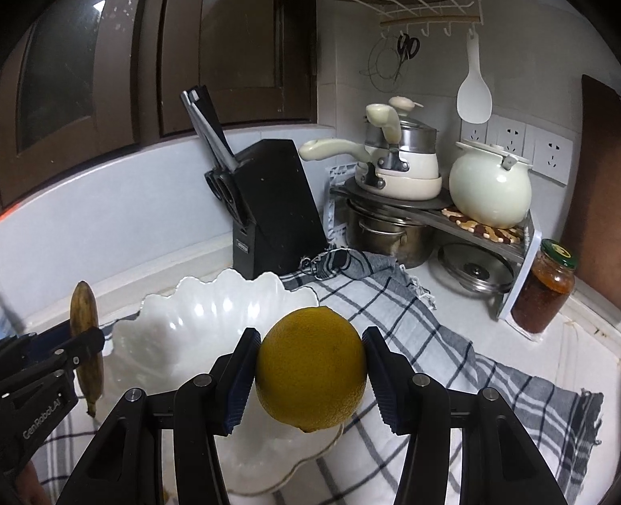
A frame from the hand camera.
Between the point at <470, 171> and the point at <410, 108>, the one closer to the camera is the point at <470, 171>.
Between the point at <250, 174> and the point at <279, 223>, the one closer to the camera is the point at <250, 174>.
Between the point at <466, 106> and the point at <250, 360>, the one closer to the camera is the point at <250, 360>.
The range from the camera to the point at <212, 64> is 352 mm.
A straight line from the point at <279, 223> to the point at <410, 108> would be 327 mm long.
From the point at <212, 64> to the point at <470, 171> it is 502 mm.
